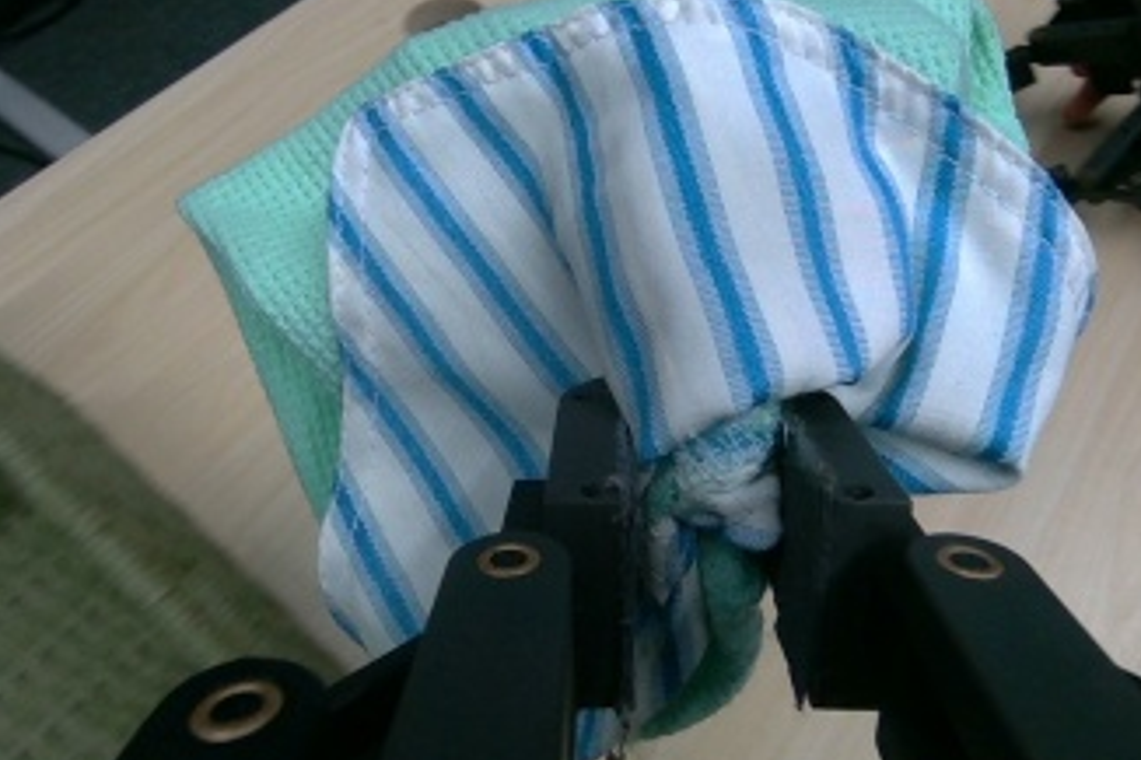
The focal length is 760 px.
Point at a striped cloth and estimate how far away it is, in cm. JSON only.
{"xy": [680, 204], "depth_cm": 8.8}
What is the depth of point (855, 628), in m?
0.078
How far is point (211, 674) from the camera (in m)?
0.061
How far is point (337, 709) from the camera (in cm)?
6.2
